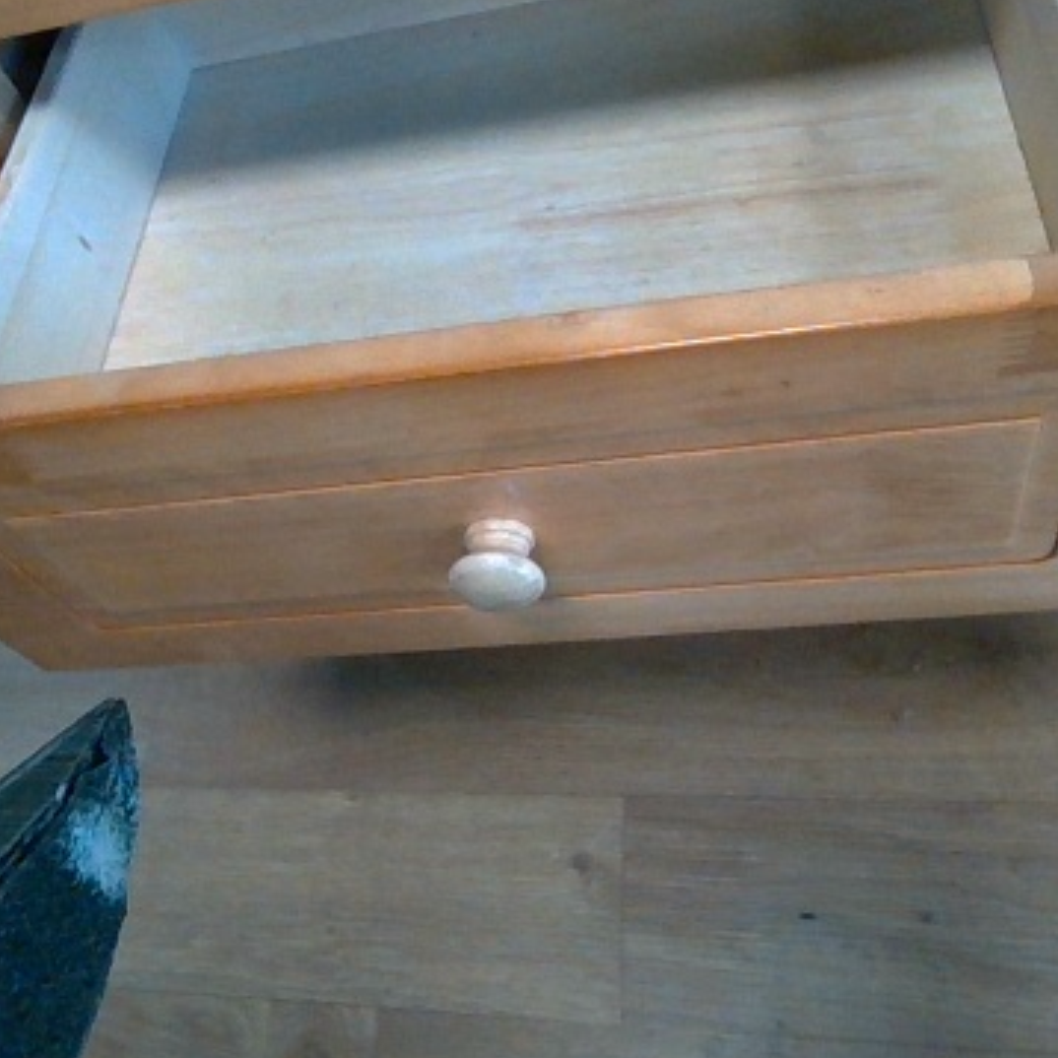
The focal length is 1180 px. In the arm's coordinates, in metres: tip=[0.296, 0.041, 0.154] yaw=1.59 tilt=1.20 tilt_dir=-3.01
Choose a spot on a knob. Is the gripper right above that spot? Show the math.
Knob: at (500, 571)
Going straight down, the gripper lands: below the picture
Error right in the picture ≈ -0.051 m
Error up in the picture ≈ 0.118 m
Picture right, in the arm's axes = (cos(yaw), sin(yaw)) = (cos(1.59), sin(1.59)) = (-0.019, 1.000)
Picture up, in the arm's axes = (-sin(yaw), cos(yaw)) = (-1.000, -0.019)
Move = error right × picture right + error up × picture up = -0.051 × (-0.019, 1.000) + 0.118 × (-1.000, -0.019) = (-0.117, -0.053) m
New position = tip + move = (0.296, 0.041) + (-0.117, -0.053) = (0.179, -0.012) m
Distance to move = √((-0.117)² + (-0.053)²) = 0.128 m
Lined up (within 0.02 m)? 0.128 ≥ 0.02, so no
